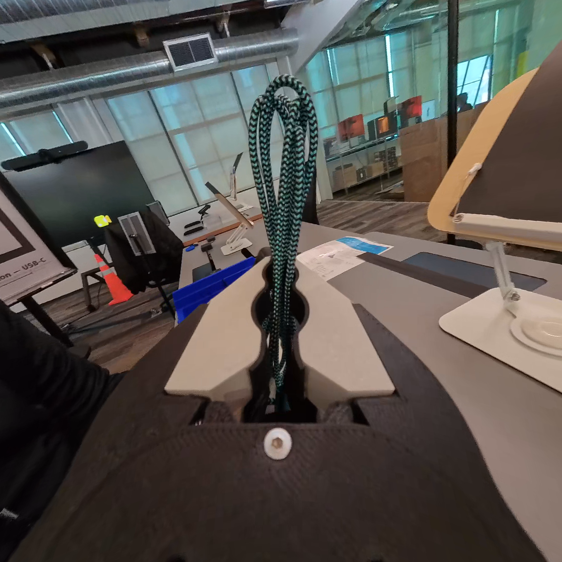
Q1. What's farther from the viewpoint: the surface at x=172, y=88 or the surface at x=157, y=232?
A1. The surface at x=172, y=88

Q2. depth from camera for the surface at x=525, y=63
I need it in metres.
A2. Approximately 3.64 m

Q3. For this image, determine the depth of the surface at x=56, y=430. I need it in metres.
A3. Approximately 0.32 m

